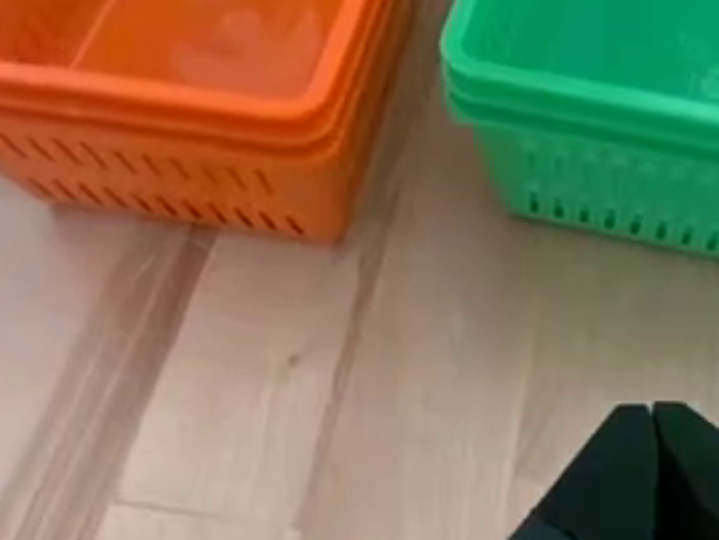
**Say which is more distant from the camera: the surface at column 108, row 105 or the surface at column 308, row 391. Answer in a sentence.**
The surface at column 308, row 391 is deeper.

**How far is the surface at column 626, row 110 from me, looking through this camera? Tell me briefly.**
Roughly 17.4 centimetres from the viewpoint.

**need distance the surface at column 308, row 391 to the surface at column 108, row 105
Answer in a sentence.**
I'd say 8.0 centimetres.

